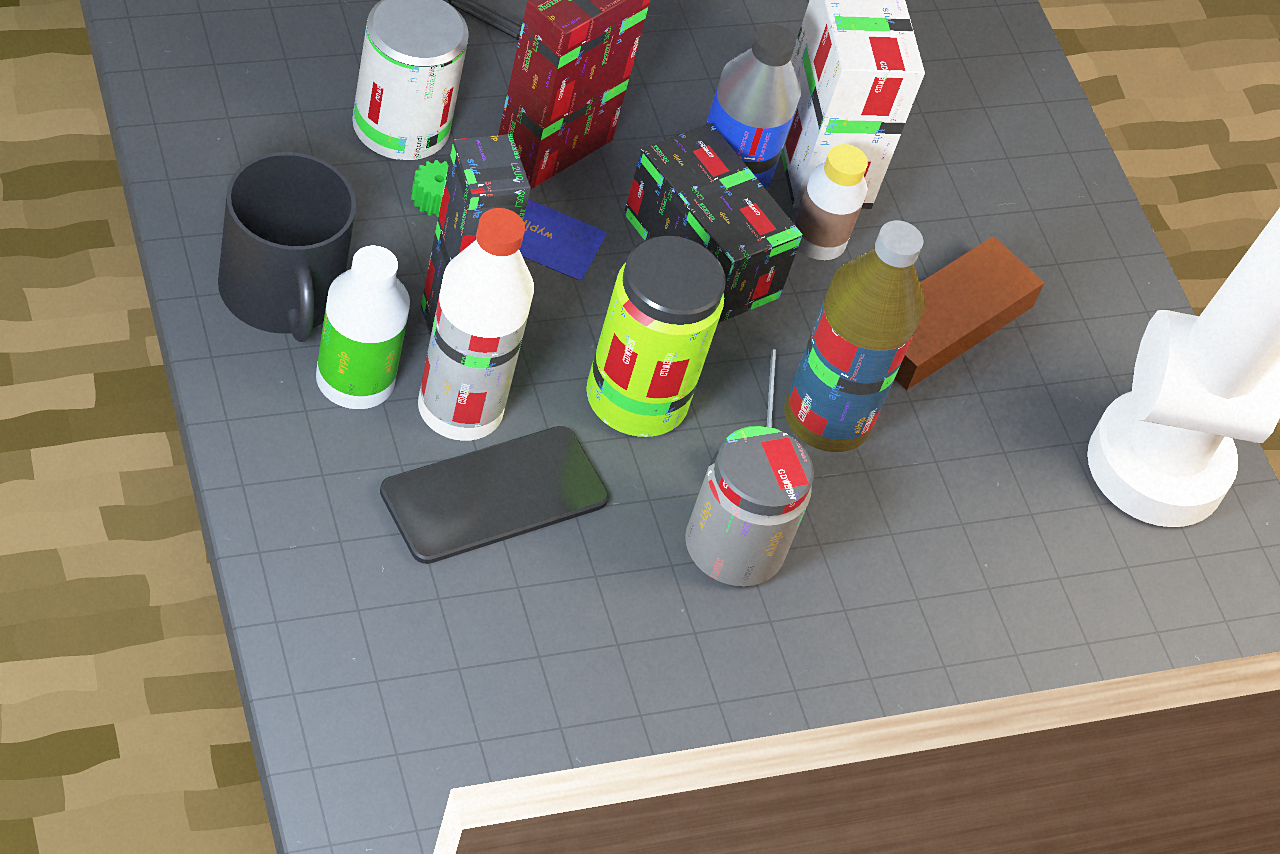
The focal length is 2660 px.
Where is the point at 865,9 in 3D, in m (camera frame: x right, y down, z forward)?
(0.166, -0.308, 1.963)

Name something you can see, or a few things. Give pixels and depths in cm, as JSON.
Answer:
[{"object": "phone", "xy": [493, 494], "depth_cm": 181.7}, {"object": "bottle", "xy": [758, 100], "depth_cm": 193.9}]

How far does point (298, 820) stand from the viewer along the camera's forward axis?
165.2 cm

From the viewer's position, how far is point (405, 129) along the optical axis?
6.432 feet

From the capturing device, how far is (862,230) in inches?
80.33

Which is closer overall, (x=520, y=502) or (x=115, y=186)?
(x=520, y=502)

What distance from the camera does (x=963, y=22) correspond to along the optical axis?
2202 millimetres

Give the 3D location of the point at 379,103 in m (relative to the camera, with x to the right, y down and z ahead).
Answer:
(-0.191, -0.237, 1.947)

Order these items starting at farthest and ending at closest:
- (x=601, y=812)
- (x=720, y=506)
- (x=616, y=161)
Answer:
(x=616, y=161)
(x=720, y=506)
(x=601, y=812)

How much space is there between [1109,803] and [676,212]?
727 millimetres

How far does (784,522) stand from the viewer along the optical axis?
1760 millimetres

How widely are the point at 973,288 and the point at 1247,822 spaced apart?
662 mm

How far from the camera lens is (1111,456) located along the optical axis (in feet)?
6.26

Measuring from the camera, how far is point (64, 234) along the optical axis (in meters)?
2.77

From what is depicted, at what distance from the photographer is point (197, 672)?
2491 millimetres

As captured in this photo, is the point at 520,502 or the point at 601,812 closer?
the point at 601,812

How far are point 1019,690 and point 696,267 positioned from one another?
0.36 metres

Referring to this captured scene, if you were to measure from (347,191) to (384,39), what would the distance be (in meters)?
0.13
